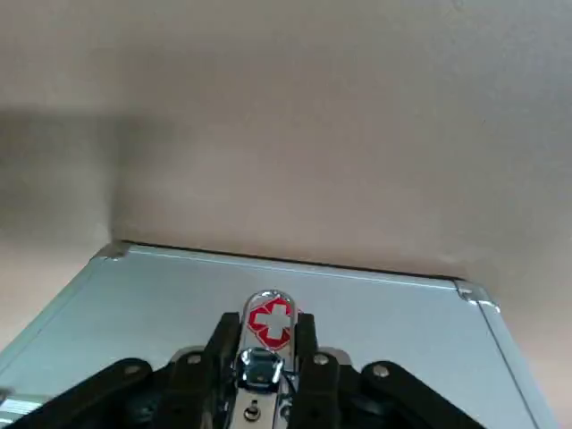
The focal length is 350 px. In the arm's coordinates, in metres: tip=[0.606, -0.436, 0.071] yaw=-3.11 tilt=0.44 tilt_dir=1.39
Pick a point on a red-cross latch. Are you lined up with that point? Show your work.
Red-cross latch: pixel (270, 322)
Going straight down, the gripper lands at: (269, 331)
Error right in the image ≈ -0.001 m
Error up in the image ≈ -0.003 m
Image right, in the arm's axes = (cos(yaw), sin(yaw)) = (cos(-3.11), sin(-3.11)) = (-1.000, -0.032)
Image up, in the arm's axes = (-sin(yaw), cos(yaw)) = (0.032, -1.000)
Move = error right * image right + error up * image up = -0.001 * (-1.000, -0.032) + (-0.003) * (0.032, -1.000) = (0.001, 0.003) m
Goal = tip + move = (0.606, -0.436) + (0.001, 0.003) = (0.607, -0.433) m
Distance to move = sqrt(0.001^2 + 0.003^2) = 0.003 m
Lined up (within 0.02 m)? 0.003 < 0.02, so yes
